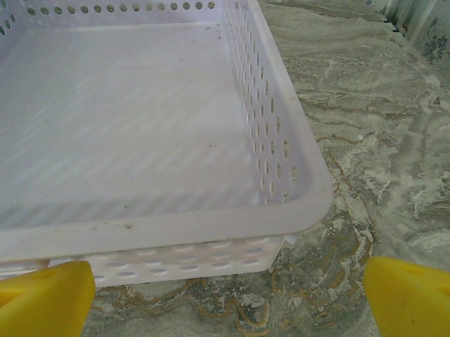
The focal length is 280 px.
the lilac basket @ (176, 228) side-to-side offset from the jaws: 0.017 m left
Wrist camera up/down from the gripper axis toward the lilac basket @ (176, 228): Up
